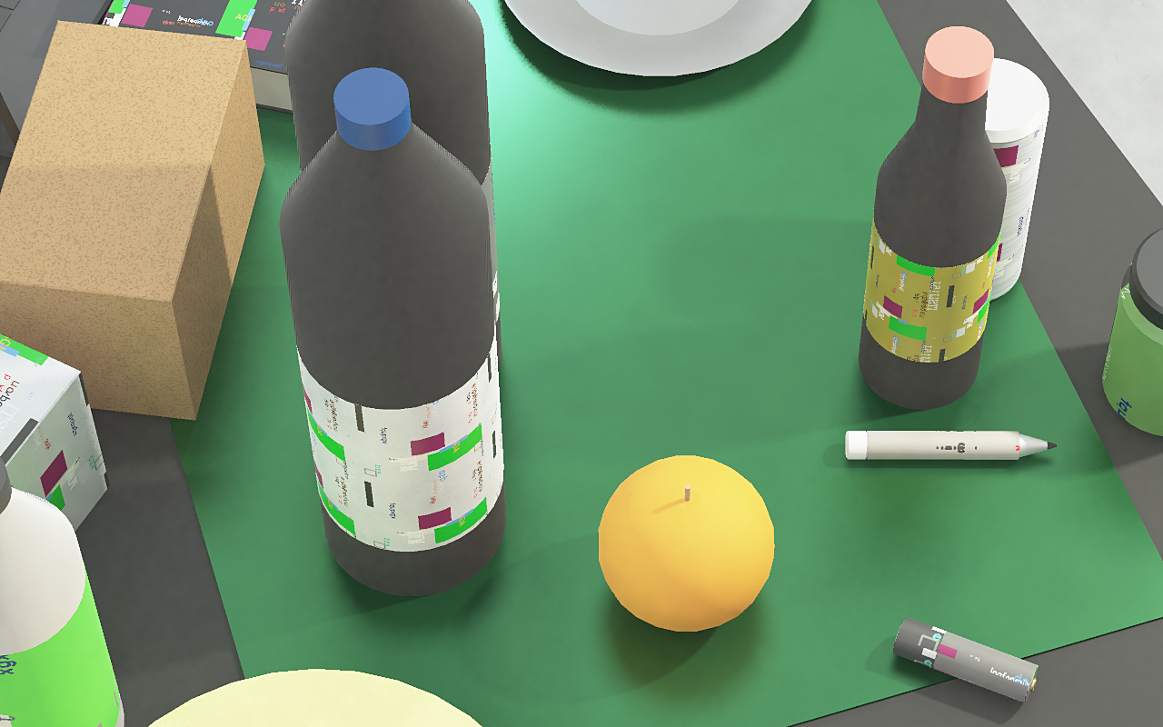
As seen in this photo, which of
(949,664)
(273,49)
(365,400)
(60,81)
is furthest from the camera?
(273,49)

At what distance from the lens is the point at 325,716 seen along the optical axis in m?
1.387

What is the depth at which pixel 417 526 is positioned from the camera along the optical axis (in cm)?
139.0

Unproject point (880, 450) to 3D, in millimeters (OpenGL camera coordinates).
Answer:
(145, -42, -1471)

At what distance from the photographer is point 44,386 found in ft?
4.577

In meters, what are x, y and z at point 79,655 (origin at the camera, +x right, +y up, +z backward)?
(-0.217, -0.127, -1.315)

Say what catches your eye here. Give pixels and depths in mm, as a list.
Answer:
- marker [941,444]: 1470 mm
- bottle [935,234]: 1386 mm

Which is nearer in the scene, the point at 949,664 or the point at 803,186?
the point at 949,664

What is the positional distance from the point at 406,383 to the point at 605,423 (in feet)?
0.709

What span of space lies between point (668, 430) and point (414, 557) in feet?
0.513

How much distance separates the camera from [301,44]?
51.78 inches

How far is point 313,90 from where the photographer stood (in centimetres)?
131.3

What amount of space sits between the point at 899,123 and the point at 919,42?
2.37 inches

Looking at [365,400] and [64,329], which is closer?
[365,400]

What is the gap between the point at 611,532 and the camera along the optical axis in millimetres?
1390

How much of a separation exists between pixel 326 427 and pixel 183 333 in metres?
0.136

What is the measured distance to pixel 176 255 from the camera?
4.705ft

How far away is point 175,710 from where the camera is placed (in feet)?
4.544
